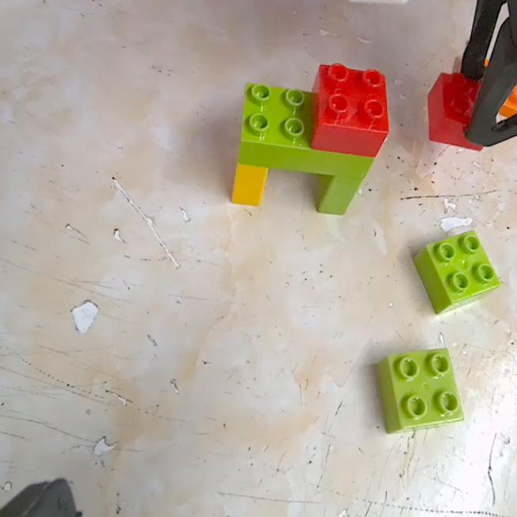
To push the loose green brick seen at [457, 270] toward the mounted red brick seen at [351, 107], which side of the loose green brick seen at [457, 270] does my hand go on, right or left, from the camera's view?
Right.
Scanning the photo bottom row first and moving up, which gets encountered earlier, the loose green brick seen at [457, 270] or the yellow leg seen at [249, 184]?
The loose green brick.
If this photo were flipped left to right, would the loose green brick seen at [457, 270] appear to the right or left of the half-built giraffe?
Left.
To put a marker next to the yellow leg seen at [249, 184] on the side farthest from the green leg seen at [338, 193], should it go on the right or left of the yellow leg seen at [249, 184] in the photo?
Left.
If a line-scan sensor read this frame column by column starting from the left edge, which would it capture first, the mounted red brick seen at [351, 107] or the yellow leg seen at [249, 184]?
The yellow leg.
